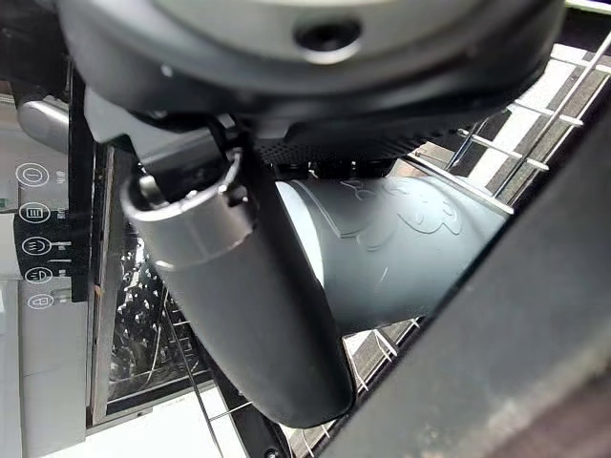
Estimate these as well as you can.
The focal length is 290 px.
Along the viewing direction, how far away is pixel column 267, row 203? Report lengths in centimetres. 6.4
Along the viewing direction, how far away is pixel column 347, row 95? Report lengths in centimetres. 4.8
Along the viewing direction, how far away is pixel column 270, row 124? Report lengths in centimetres. 5.5
Along the viewing direction, how far away is pixel column 420, row 296? Report lengths in centimetres. 12.4
